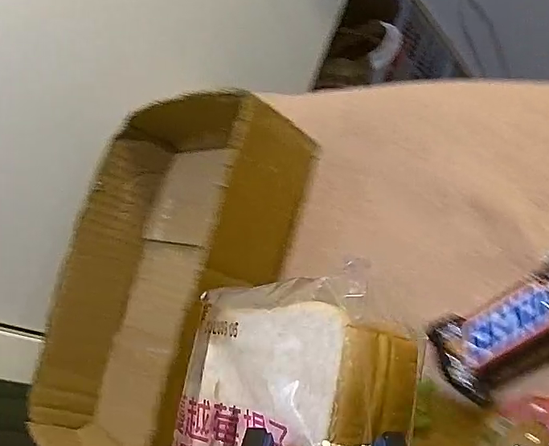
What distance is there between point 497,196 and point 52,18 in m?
0.347

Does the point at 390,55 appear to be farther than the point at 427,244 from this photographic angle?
Yes

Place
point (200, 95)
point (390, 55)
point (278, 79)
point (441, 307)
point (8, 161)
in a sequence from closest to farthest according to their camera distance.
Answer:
point (441, 307)
point (200, 95)
point (8, 161)
point (278, 79)
point (390, 55)

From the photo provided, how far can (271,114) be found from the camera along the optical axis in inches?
10.59

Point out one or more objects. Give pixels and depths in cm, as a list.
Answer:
- toast bag (299, 423): 10.7 cm

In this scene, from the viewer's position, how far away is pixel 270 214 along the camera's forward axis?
27.2 cm

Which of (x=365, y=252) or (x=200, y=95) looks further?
(x=200, y=95)

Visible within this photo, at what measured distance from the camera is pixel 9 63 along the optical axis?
0.329m

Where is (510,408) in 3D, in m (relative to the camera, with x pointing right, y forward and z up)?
(0.093, 0.169, -0.071)

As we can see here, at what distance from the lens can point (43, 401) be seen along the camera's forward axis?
33.7 cm

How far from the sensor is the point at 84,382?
1.183ft

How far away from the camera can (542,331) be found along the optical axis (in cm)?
15.5

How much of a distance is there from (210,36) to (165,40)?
50 millimetres

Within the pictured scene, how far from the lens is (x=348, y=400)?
0.340 ft

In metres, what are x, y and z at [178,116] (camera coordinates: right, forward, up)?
(-0.068, 0.345, 0.077)

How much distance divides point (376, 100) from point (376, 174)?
51 millimetres

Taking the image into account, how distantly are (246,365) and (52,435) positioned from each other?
11.01 inches

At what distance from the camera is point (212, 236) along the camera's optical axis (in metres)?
0.243
